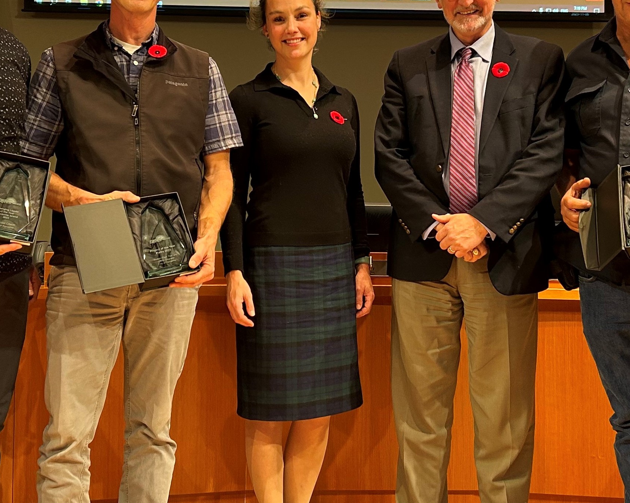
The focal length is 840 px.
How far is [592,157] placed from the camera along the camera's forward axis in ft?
7.10

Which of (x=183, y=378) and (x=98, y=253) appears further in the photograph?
(x=183, y=378)

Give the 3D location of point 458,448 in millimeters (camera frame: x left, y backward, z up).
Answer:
(-482, -2776, -661)

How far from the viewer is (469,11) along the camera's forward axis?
2265 mm

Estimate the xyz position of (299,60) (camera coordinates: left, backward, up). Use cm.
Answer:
(4, -235, 53)

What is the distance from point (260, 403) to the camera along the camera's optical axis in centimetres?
232

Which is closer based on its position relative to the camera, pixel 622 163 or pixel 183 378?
pixel 622 163

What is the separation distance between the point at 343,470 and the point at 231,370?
52 cm

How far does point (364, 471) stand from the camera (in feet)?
9.22

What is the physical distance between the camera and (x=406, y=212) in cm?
227

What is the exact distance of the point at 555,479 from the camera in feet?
9.04

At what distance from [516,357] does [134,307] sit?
103 centimetres

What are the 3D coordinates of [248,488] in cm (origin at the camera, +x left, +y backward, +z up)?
(22, -278, -79)

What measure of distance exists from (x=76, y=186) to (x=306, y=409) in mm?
862

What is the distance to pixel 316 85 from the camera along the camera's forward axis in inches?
95.2

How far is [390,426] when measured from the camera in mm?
2800

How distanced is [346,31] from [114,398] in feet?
8.49

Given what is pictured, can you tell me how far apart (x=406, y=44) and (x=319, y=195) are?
94.2 inches

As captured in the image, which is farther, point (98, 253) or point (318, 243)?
point (318, 243)

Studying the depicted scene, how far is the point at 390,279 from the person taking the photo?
9.19 feet

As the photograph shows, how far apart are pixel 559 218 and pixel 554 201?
284 mm
